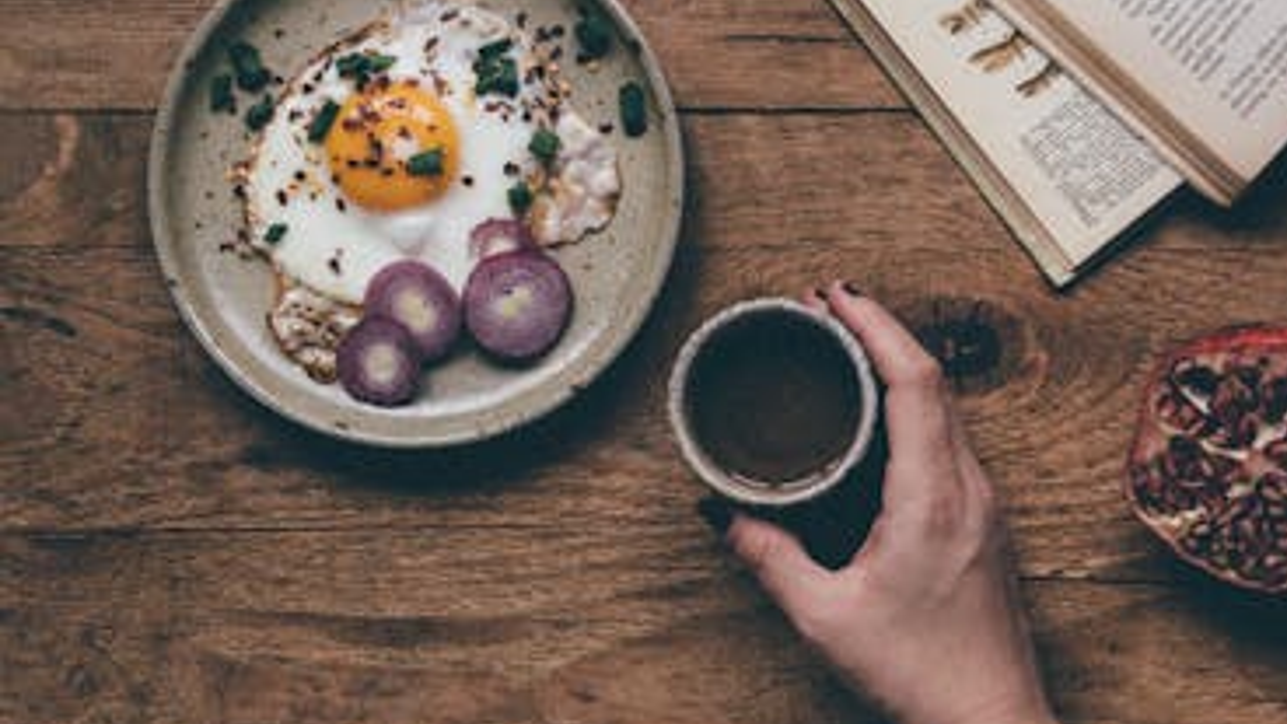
Tell me how wide the ceramic cup is. [inches]
Approx. 3.0 inches
Let's figure out how wide the fried egg is. [inches]
Approx. 5.0 inches
